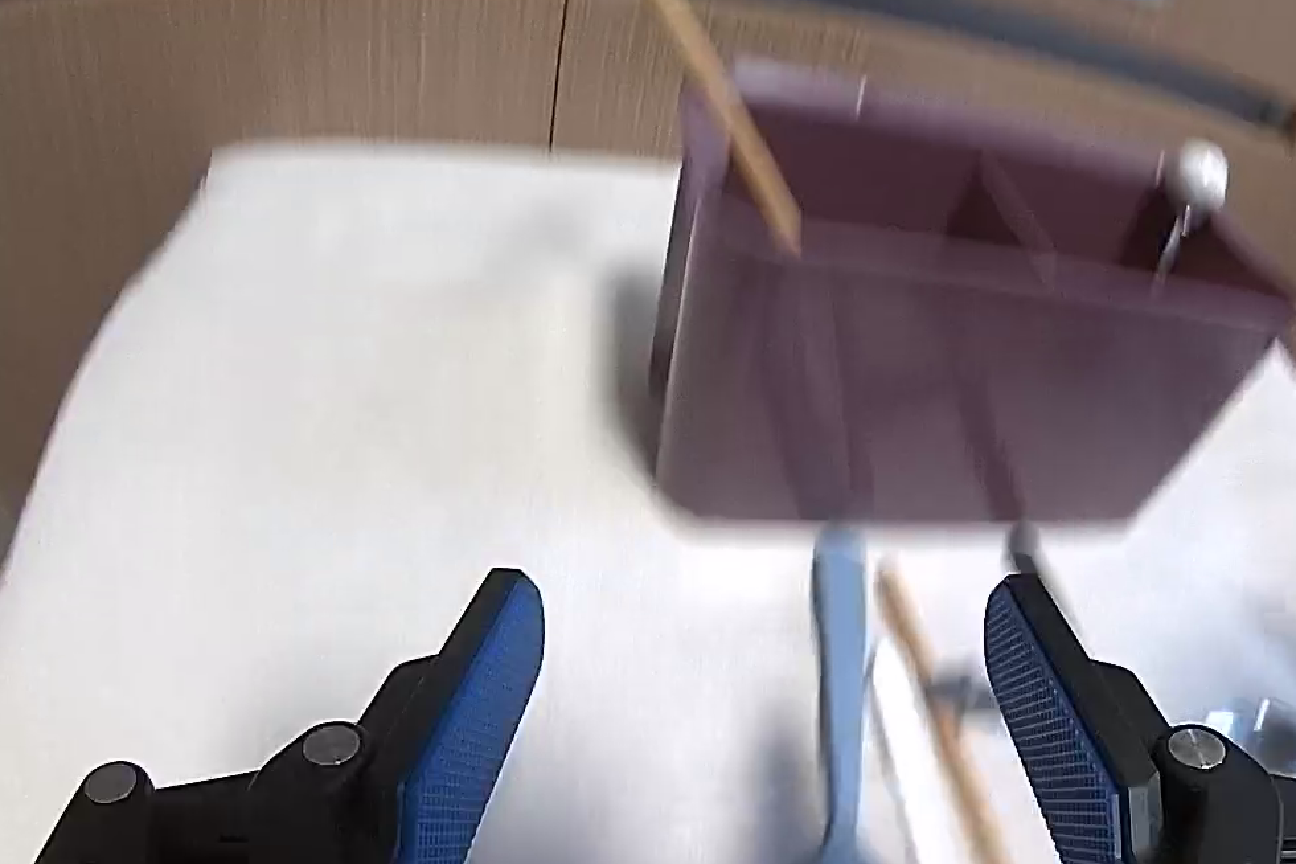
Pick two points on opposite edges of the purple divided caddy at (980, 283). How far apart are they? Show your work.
True span ≈ 12.6 cm
Edge pixels: (953, 522), (999, 121)
Span in pixels = sqrt((999 - 953)^2 + (522 - 121)^2) = 404 px
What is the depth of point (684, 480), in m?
0.224
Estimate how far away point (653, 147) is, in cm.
38.2
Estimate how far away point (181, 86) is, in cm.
30.7
